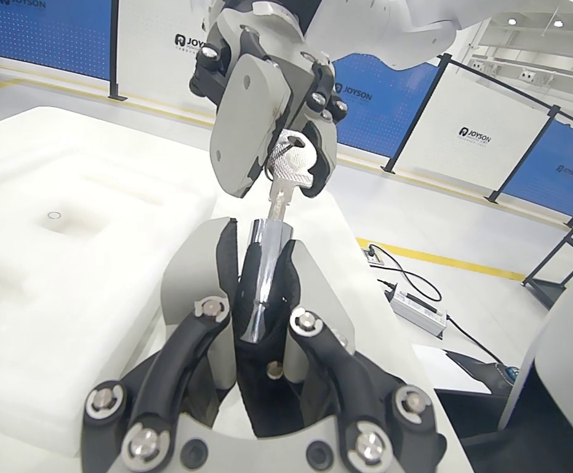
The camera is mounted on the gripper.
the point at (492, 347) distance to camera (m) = 1.500
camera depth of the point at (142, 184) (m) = 0.343
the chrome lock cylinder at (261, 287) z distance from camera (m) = 0.113
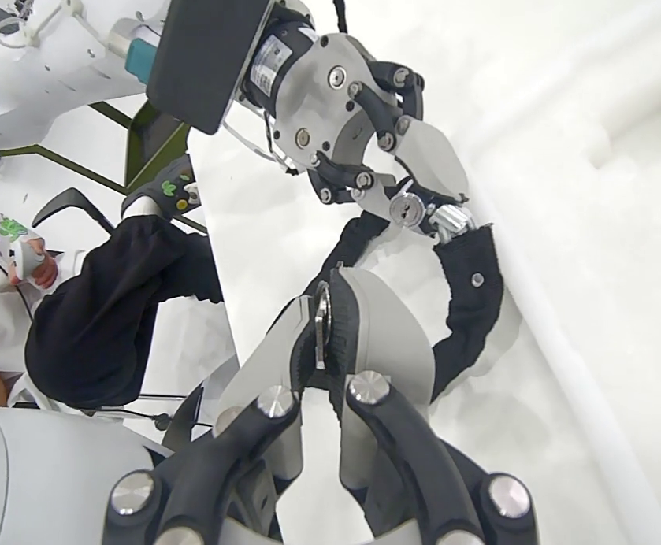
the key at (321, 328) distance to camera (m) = 0.116
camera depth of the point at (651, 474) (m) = 0.152
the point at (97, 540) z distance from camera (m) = 0.349
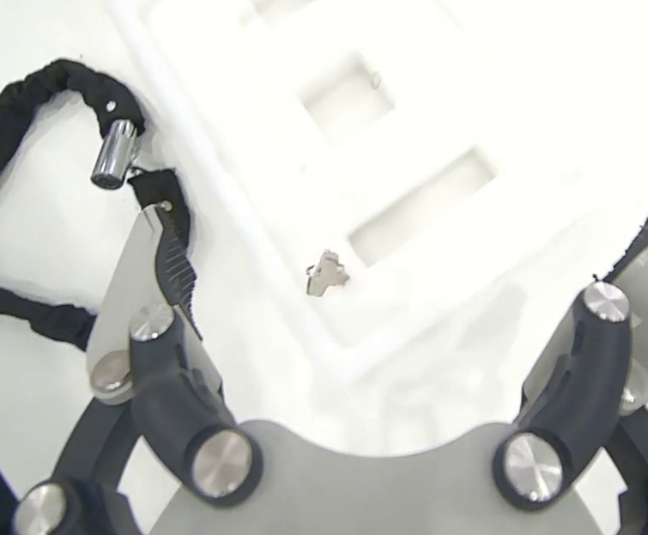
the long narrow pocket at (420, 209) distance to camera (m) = 0.242
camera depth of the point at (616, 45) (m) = 0.236
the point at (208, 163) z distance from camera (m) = 0.288
